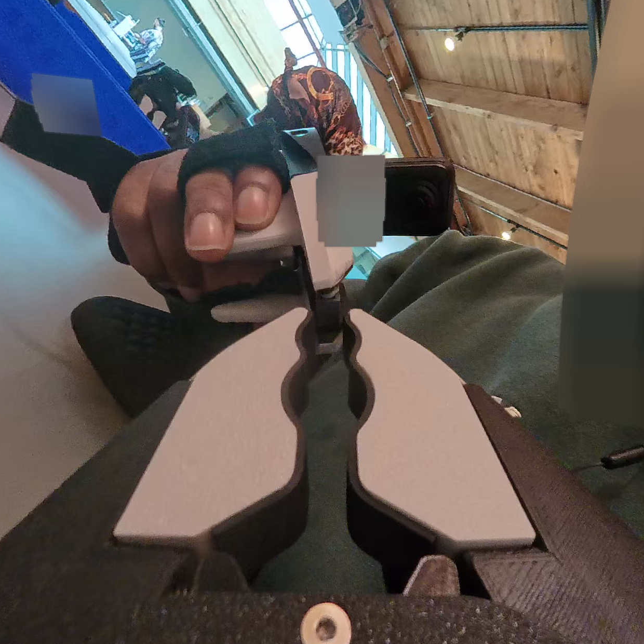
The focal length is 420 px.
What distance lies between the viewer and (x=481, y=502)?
6.7 centimetres

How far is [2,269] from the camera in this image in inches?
10.26

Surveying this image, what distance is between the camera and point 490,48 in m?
3.788

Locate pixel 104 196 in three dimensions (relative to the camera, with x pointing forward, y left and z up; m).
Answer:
(0.222, 0.111, 0.063)

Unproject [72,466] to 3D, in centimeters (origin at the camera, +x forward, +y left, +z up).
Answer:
(19.6, 11.7, -6.9)

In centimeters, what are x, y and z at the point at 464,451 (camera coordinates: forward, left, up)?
(7.6, -2.7, -2.5)

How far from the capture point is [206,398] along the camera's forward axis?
8.9 centimetres

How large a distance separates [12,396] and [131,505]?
17.3 cm

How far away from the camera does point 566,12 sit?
9.814ft

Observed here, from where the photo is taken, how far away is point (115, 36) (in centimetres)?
408.4

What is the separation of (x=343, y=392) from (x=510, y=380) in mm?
115

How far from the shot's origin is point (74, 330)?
0.276 metres

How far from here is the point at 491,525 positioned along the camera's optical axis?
0.063 metres

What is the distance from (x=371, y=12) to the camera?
4.547m

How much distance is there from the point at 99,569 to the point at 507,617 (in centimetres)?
5.4
